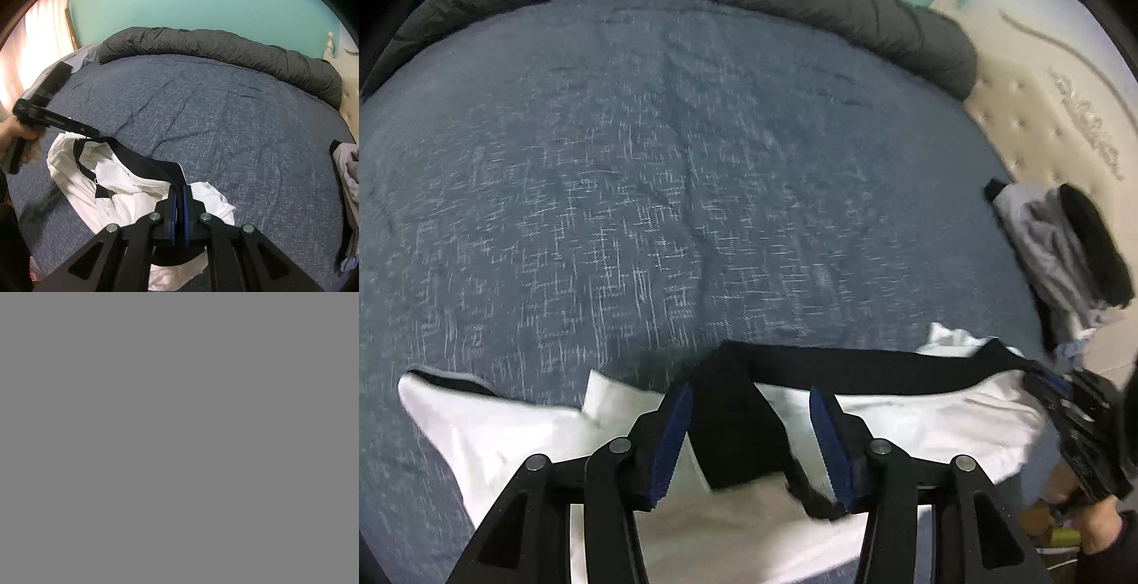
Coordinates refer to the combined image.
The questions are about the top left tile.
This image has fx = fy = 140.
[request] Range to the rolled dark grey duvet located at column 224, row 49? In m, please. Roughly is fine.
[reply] About 0.58 metres from the camera.
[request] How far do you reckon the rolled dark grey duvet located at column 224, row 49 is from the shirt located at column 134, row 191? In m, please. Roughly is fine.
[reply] About 0.81 metres apart.
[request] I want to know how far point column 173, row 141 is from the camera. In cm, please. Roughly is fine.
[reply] Roughly 30 centimetres from the viewpoint.
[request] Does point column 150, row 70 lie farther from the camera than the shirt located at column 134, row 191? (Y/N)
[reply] Y
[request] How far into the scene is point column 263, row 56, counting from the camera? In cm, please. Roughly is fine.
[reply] Its depth is about 51 centimetres.
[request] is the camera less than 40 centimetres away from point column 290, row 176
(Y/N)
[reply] Y
